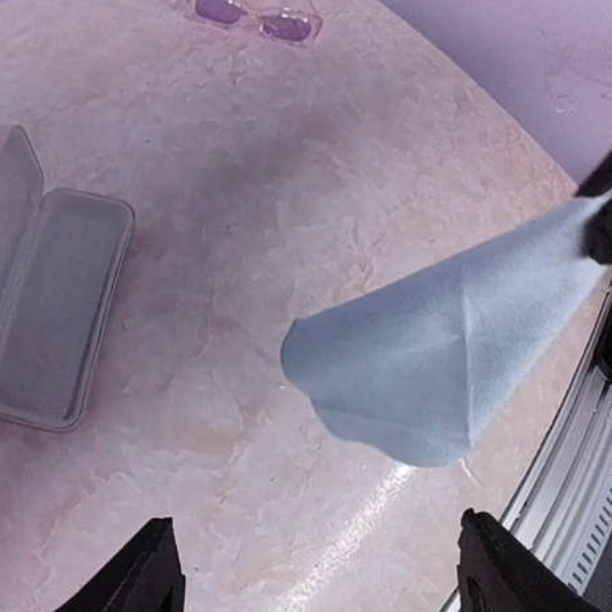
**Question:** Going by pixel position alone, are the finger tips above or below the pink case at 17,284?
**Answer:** below

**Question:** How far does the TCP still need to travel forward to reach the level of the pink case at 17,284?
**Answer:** 190mm

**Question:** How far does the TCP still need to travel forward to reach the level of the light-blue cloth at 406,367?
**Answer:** 58mm

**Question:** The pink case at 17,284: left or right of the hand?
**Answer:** left

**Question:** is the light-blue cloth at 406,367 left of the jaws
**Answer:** no

